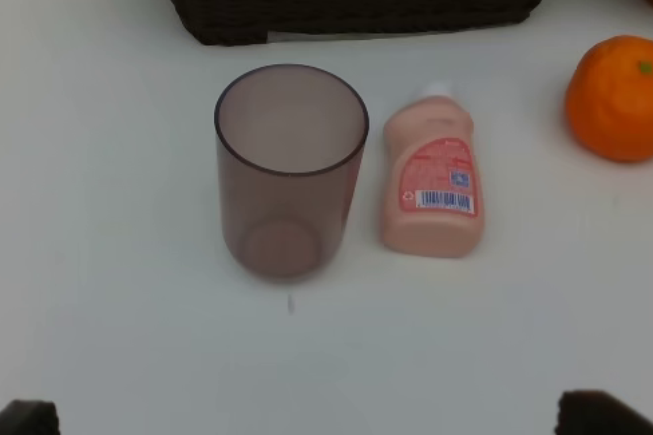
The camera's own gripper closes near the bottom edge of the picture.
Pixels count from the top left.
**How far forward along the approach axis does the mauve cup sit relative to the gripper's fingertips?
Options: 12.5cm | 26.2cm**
26.2cm

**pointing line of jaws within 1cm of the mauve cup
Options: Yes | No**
No

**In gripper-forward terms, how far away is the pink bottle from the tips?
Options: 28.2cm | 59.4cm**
28.2cm

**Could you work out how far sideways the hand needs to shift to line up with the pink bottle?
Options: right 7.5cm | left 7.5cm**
right 7.5cm

